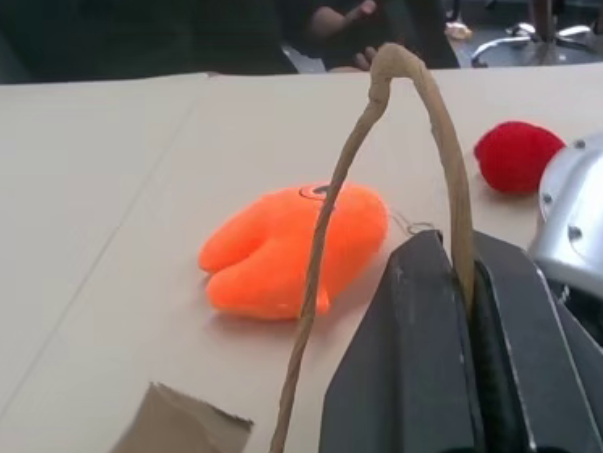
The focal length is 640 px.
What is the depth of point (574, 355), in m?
0.065
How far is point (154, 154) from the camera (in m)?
0.587
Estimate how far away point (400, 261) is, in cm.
7.8
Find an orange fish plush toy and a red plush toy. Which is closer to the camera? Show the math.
Orange fish plush toy: pixel (257, 256), depth ≈ 39.2 cm
Red plush toy: pixel (516, 151), depth ≈ 47.5 cm
Compare the depths: 39.2 < 47.5
Answer: orange fish plush toy
